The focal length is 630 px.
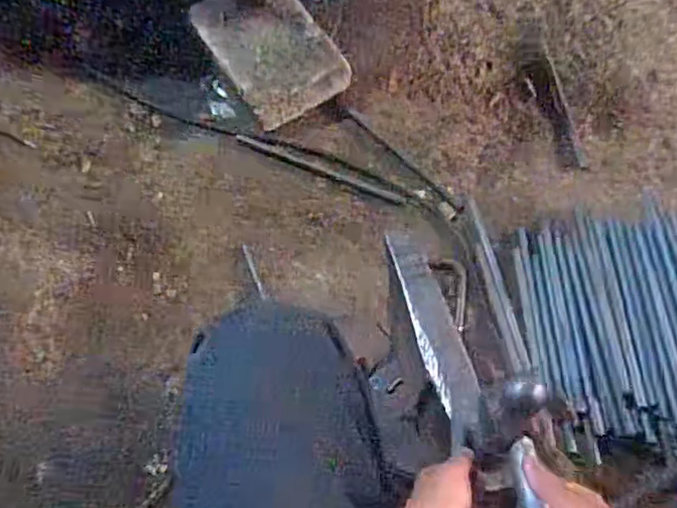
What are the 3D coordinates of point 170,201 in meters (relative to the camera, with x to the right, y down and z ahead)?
(-0.300, -0.094, 1.167)

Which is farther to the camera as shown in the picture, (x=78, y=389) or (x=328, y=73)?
(x=328, y=73)

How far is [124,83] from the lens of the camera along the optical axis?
1.270 metres

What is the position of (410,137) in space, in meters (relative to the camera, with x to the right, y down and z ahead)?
(0.140, -0.223, 1.219)

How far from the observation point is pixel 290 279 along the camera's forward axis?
108.2 cm

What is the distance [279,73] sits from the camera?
47.22 inches

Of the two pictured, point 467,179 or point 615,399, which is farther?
point 467,179

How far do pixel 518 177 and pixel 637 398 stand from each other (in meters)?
0.446

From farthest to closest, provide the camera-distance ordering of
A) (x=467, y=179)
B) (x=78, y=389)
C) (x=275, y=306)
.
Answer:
1. (x=467, y=179)
2. (x=275, y=306)
3. (x=78, y=389)

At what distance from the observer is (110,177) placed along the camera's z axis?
3.881 ft

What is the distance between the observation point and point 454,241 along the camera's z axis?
1.106m

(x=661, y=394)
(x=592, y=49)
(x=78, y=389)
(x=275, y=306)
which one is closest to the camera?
(x=78, y=389)

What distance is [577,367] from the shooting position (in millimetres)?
951

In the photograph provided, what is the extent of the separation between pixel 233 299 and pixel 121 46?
56.8 cm

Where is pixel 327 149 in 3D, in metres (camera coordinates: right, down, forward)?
(-0.018, -0.195, 1.205)

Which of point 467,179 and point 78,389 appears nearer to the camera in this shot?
point 78,389

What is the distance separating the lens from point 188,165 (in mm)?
1200

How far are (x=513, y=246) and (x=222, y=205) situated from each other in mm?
521

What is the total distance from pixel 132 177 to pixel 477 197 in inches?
24.78

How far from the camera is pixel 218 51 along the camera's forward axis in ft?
3.981

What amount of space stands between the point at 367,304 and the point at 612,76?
712 mm

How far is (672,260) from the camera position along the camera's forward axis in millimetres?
1002

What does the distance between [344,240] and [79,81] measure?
0.614m
